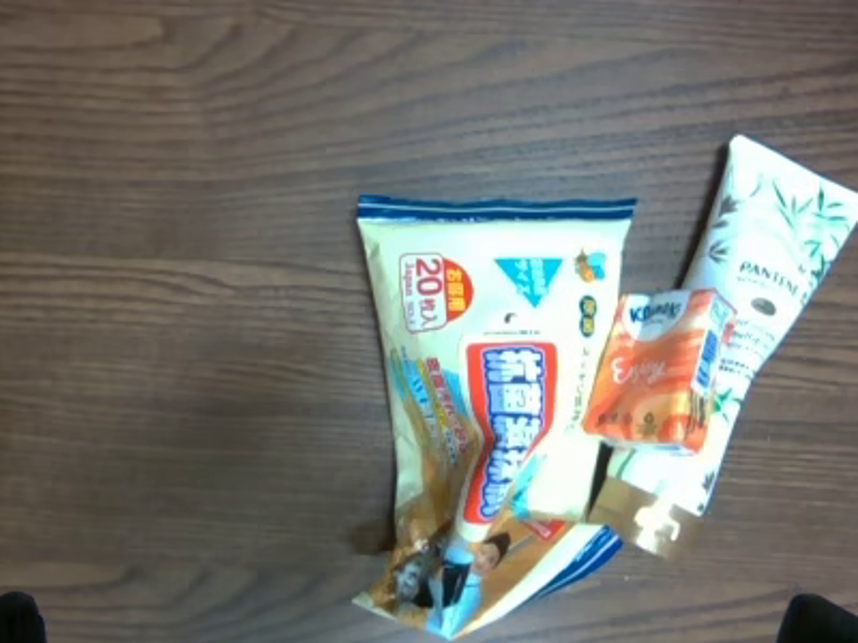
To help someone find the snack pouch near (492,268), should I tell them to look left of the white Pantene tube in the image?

Yes

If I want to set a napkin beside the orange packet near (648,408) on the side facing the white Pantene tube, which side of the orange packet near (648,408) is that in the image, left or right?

Right

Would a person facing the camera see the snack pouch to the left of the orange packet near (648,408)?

No

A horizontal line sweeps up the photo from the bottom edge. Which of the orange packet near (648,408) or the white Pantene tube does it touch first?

The orange packet

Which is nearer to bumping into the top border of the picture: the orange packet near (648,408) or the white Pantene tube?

The white Pantene tube

